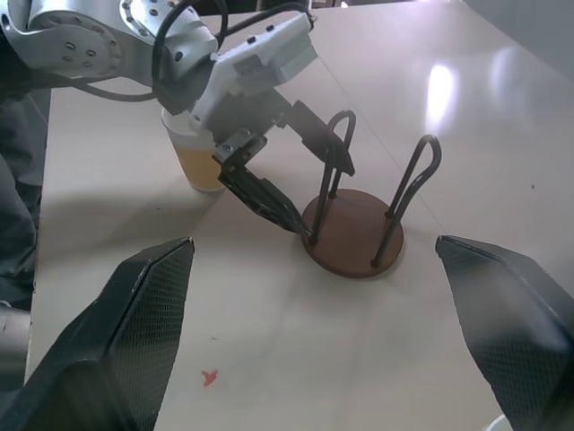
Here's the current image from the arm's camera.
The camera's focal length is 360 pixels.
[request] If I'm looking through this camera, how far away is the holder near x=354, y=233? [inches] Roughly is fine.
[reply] 14 inches from the camera.
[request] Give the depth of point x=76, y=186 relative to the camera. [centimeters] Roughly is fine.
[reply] Looks like 37 centimeters.
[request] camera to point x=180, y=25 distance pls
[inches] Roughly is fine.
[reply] Point x=180, y=25 sits about 9 inches away.
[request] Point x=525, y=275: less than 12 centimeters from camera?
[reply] Yes.
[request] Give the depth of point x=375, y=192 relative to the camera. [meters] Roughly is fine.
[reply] It's about 0.39 meters away.
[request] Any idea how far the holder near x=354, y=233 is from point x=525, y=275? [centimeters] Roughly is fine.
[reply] They're about 28 centimeters apart.
